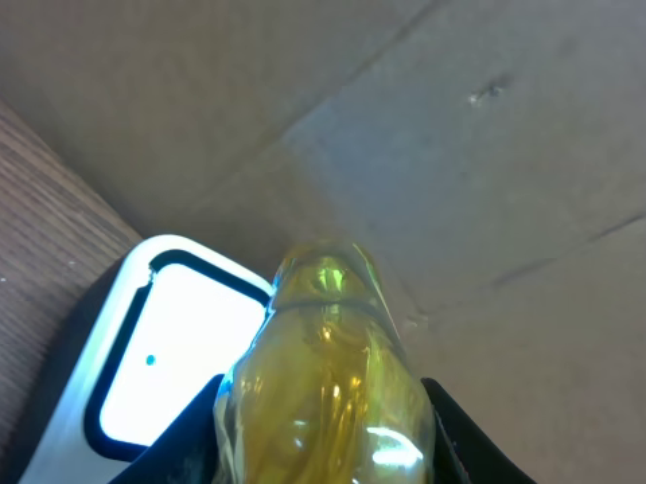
Compute the depth of the surface at (106, 116) in camera coordinates. Tell me briefly.
Answer:
Looks like 267 millimetres.
What distance is the surface at (155, 414) from the camera at? Tell me briefly.
Answer:
Its depth is about 174 millimetres.
What's the distance from my viewpoint to the surface at (388, 102)? Tell me briefly.
Answer:
Roughly 218 millimetres.
How much distance separates the camera from the surface at (622, 200)? Tell me briefly.
Answer:
I'd estimate 209 millimetres.
Figure out whether the surface at (514, 393) or the surface at (417, 414) is nearer the camera. Tell me briefly.
Answer:
The surface at (417, 414) is nearer.
In this picture, how far from the camera is the surface at (226, 172)? Tell me briefly.
Answer:
Approximately 263 millimetres.
distance the surface at (514, 393) and the surface at (388, 102)
Tell me briefly.
Answer:
approx 208 millimetres
Next, the distance between the surface at (417, 414) and the surface at (622, 200). Tell me briefly.
Answer:
approx 191 millimetres
